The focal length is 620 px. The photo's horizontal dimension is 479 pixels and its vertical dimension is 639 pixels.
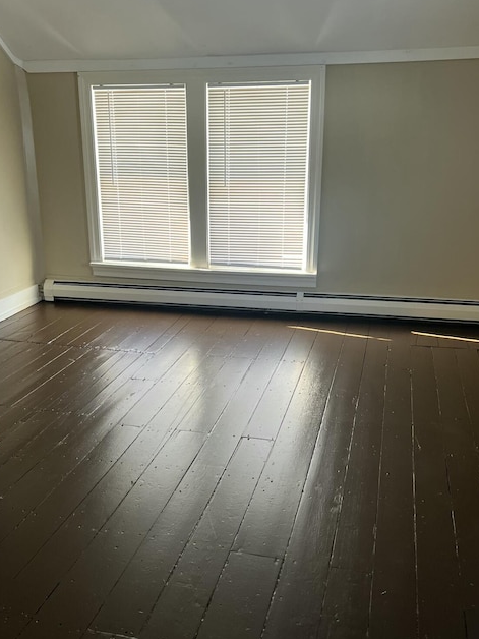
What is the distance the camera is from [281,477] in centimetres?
248

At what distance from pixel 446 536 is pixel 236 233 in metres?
2.86

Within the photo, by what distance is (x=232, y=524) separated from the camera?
2182 millimetres

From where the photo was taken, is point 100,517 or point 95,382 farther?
point 95,382

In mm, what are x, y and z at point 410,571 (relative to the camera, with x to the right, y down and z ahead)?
(529, 781, 1969)

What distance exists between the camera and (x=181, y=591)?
1.86 m

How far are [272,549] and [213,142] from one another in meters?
3.09

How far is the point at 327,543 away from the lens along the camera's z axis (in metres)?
2.09

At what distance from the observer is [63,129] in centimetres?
460

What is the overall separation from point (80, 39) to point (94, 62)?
22 centimetres

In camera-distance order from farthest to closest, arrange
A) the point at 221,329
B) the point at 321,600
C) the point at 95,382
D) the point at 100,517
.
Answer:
the point at 221,329, the point at 95,382, the point at 100,517, the point at 321,600

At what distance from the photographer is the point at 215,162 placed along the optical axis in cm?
443

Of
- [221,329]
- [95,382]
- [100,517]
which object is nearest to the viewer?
[100,517]

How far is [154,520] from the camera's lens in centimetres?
220

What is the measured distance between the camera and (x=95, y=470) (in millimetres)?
2512

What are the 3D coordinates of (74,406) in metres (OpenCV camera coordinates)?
(-0.82, 0.43, 3.08)

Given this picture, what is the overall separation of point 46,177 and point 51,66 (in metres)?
0.80

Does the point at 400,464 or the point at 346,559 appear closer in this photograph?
the point at 346,559

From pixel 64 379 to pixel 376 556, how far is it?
79.3 inches

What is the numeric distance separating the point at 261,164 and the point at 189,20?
1037 mm

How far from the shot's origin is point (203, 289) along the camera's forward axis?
470 cm

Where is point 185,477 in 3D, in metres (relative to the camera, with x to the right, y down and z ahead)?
(-0.21, 0.62, 2.47)

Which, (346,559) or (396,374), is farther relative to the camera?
(396,374)
